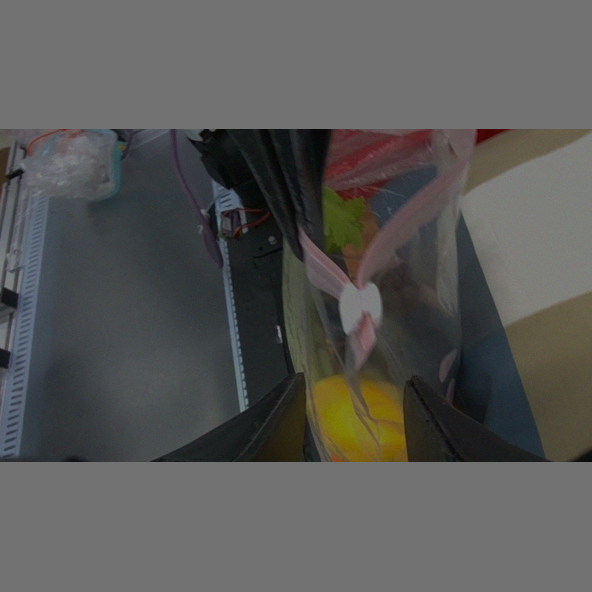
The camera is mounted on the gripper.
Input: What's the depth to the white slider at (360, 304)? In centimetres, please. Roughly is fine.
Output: 13cm
